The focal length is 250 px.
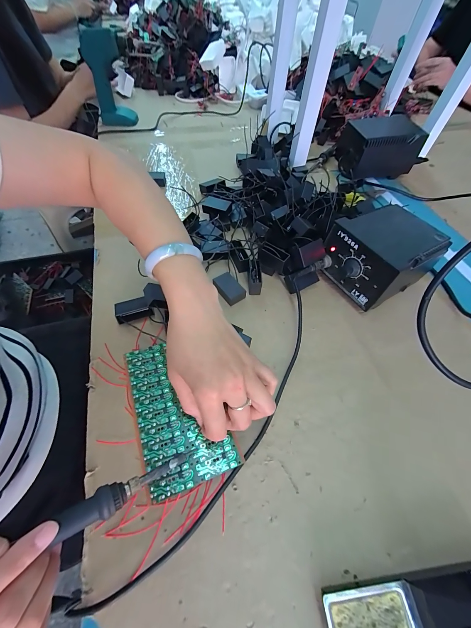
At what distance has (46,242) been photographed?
1495 mm

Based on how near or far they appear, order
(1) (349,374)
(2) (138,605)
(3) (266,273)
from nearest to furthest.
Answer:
(2) (138,605) < (1) (349,374) < (3) (266,273)

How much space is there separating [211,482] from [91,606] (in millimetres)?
120

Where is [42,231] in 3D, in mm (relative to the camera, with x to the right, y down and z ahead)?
(-1190, -507, 1509)

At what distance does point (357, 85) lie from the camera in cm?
64.1

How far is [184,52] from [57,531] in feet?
3.844

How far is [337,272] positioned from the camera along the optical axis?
0.372 metres

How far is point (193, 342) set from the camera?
213mm

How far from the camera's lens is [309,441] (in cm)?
27.1

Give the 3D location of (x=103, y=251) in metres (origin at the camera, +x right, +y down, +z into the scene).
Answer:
(-0.223, -0.105, 0.413)

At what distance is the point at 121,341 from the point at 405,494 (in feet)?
1.182

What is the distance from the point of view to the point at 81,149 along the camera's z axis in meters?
0.250

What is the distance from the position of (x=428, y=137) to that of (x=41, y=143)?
2.317 ft

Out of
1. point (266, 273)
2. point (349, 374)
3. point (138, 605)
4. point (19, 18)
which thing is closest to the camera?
point (138, 605)

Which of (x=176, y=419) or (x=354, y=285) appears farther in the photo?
(x=354, y=285)

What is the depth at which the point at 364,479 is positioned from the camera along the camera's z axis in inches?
9.95

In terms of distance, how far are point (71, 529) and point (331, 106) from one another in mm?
941

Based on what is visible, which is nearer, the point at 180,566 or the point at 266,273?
the point at 180,566

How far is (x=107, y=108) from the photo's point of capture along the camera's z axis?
2.187 feet

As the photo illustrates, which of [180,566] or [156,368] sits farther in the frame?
[156,368]

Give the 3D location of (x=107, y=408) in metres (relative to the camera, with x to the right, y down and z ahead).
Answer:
(-0.147, 0.109, 0.281)

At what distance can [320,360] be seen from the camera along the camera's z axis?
12.63 inches

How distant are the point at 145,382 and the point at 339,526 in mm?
242
